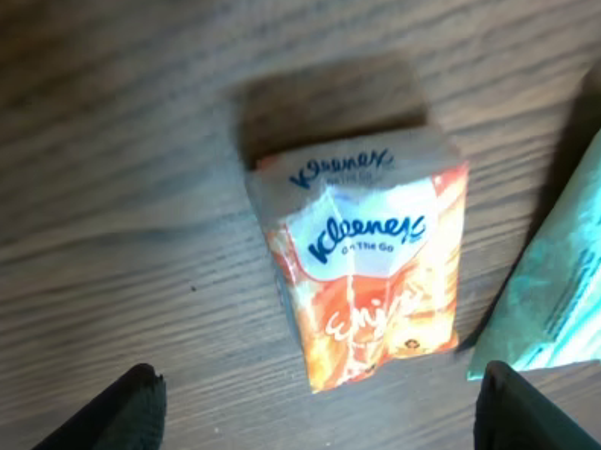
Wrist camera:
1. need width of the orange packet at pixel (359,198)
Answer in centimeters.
Around 4.8 cm across.
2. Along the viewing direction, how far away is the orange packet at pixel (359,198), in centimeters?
Around 11.3 cm.
